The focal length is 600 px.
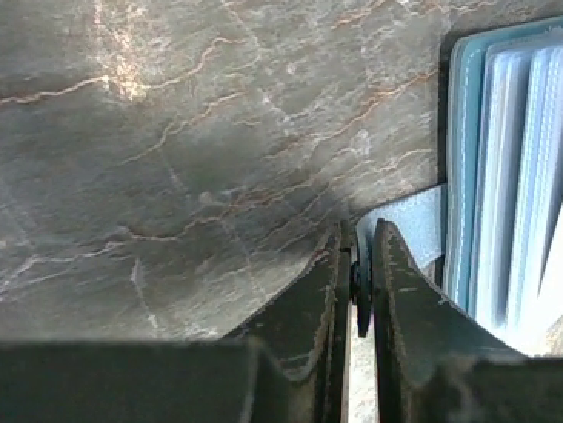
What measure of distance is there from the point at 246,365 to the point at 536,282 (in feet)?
0.487

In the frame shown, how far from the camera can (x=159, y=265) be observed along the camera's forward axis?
0.130 metres

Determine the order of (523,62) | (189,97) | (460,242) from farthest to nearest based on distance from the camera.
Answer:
(460,242), (523,62), (189,97)

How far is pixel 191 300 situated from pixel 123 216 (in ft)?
0.086

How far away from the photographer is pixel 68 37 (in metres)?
0.105

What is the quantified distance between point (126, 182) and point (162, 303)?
29 mm

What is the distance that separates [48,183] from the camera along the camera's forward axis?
113mm

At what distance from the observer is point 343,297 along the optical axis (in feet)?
0.321

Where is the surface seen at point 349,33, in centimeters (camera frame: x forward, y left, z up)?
(13.3, -1.5, 4.0)

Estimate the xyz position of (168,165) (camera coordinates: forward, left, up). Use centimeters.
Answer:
(12.3, 2.2, 0.9)

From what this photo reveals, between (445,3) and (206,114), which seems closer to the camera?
(206,114)

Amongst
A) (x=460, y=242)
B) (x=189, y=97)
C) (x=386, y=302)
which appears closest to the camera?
(x=386, y=302)

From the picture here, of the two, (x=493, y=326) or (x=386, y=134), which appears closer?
(x=386, y=134)

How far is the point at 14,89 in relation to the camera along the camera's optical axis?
10.5cm

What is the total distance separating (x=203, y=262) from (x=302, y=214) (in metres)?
0.026

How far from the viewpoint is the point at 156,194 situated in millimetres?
124

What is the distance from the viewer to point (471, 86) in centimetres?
14.7

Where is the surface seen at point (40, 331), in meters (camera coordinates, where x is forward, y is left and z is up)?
(0.122, 0.044, -0.022)

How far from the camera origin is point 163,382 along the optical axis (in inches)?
1.37

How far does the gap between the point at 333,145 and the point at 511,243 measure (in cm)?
6.0

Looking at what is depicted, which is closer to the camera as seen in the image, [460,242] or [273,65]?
[273,65]

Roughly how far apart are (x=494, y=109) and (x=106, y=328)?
10.2 cm

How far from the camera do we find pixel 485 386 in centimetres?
3.2
